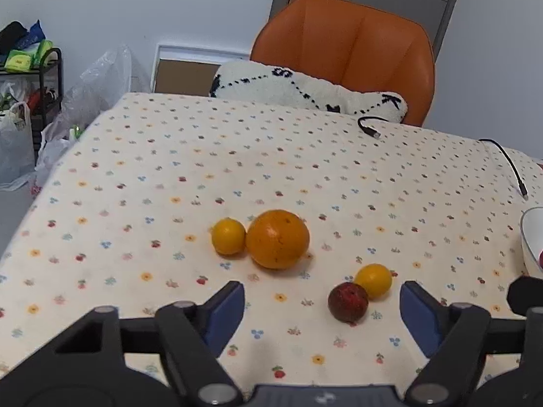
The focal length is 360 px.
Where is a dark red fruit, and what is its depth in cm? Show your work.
Pixel: (348, 302)
Edge pixels: (329, 293), (366, 311)
Size in pixels = sqrt((366 - 329)^2 + (311 - 293)^2) = 41 px
Real size: about 2.6 cm
Depth = focal length * real size / size in pixels = 360 * 2.6 / 41 = 22.8 cm
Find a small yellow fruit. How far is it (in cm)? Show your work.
Pixel: (229, 236)
Edge pixels: (228, 217), (228, 257)
Size in pixels = 257 - 217 = 40 px
Real size: about 2.8 cm
Depth = focal length * real size / size in pixels = 360 * 2.8 / 40 = 25.2 cm
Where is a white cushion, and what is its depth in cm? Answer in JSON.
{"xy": [309, 91], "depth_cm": 84.7}
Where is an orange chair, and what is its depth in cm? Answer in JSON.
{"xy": [348, 43], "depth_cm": 91.3}
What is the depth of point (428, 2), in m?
1.59
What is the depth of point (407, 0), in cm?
157.0
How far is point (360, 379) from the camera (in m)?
0.19
